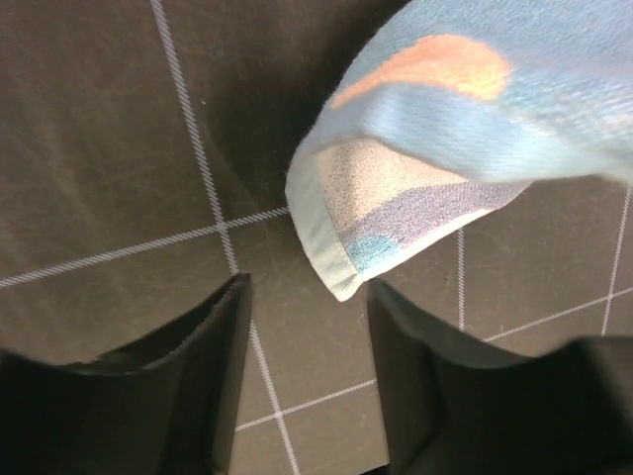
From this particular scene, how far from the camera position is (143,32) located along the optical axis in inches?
4.96

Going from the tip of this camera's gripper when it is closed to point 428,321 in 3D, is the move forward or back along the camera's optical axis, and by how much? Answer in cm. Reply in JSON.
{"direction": "back", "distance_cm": 5.2}

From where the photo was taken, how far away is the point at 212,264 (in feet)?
0.531

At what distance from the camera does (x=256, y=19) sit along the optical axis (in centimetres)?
13.3

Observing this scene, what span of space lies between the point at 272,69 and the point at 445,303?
0.142m

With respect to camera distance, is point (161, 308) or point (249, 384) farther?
point (249, 384)

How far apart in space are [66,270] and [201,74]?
0.294ft

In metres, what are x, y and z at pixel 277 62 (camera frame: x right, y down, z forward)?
(-0.015, -0.064, 0.140)

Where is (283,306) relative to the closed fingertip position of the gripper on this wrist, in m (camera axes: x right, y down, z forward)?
(-0.012, 0.012, 0.029)

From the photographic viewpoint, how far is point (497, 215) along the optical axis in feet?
0.630

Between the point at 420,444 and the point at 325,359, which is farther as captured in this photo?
the point at 325,359

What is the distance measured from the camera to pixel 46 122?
128mm

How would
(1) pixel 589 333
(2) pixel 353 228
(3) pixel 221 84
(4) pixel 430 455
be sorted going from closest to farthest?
1. (4) pixel 430 455
2. (3) pixel 221 84
3. (2) pixel 353 228
4. (1) pixel 589 333

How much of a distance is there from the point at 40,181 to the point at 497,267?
0.208m

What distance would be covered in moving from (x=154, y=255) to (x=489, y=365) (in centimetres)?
13.1

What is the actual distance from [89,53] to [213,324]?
98 millimetres

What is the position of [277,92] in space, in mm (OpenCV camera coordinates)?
(-15, -55, 144)

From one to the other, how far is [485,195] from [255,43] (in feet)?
0.360

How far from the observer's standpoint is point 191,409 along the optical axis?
7.9 cm

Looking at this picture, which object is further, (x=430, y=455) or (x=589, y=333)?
(x=589, y=333)

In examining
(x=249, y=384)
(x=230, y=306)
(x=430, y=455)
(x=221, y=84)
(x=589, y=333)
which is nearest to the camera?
(x=430, y=455)

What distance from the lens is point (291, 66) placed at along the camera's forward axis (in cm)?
14.2

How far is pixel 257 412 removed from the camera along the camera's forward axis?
0.648 ft

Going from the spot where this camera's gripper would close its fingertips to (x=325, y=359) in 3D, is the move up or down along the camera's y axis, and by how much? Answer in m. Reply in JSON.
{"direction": "down", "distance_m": 0.042}

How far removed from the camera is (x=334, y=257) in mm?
163

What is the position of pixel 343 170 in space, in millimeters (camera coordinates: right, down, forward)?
(10, -27, 151)

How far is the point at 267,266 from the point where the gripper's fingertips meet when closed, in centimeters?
2.8
